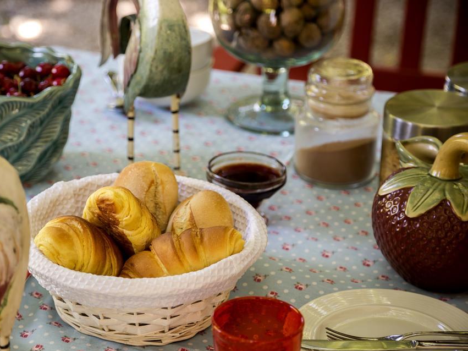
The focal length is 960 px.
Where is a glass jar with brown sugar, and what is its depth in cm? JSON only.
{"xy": [336, 125], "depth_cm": 115.0}
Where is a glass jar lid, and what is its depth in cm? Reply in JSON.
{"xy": [340, 87], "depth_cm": 113.5}
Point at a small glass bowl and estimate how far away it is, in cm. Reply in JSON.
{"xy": [247, 174], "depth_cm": 109.0}
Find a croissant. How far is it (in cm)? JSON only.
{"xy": [184, 252], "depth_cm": 86.8}
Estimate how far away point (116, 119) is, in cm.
135.6
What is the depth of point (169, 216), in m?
0.975
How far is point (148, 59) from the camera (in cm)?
104.0
